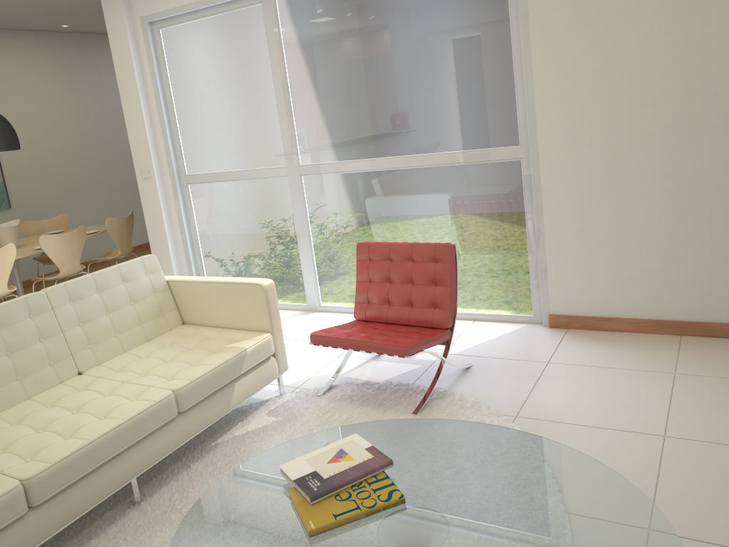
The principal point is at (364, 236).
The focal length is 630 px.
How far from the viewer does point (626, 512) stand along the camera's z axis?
1.85 meters

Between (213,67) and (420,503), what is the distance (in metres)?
4.37

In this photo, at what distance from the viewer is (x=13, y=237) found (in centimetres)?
639

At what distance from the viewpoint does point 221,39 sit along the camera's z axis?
5.31 meters

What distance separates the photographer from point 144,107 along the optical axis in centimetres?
575

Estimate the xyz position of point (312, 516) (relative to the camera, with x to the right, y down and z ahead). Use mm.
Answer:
(-162, 879, 1977)

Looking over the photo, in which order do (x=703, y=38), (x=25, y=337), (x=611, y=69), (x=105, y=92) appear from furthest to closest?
(x=105, y=92), (x=611, y=69), (x=703, y=38), (x=25, y=337)

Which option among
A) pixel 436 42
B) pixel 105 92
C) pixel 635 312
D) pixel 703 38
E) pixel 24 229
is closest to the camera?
pixel 703 38

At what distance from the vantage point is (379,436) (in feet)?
8.07

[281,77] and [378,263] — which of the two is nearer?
[378,263]

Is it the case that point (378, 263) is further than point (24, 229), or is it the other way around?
point (24, 229)

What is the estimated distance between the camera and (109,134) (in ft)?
29.9

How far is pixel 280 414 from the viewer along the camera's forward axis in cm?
363

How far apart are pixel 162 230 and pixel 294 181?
5.09ft

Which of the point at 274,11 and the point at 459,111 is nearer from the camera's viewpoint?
the point at 459,111

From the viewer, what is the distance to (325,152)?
5067mm

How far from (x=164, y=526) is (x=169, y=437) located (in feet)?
1.39

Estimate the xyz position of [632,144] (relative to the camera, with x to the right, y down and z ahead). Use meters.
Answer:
(1.65, -0.56, 3.89)

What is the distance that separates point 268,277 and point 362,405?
2.31 meters

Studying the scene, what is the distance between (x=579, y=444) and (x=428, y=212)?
220 centimetres

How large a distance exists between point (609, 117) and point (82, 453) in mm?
3408

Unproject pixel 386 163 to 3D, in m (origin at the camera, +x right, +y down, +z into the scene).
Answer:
(0.17, -0.56, 4.81)

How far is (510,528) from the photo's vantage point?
1.85 m
